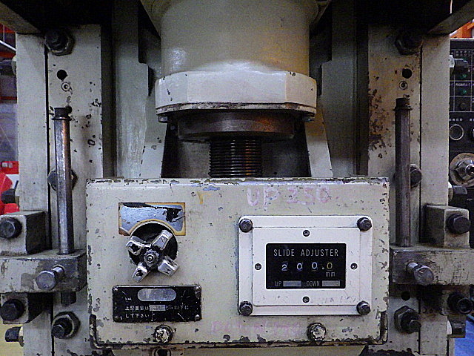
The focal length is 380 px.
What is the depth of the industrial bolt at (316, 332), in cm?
46.9
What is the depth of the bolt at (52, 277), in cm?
44.3
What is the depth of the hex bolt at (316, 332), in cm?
46.9
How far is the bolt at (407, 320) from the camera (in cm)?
51.7
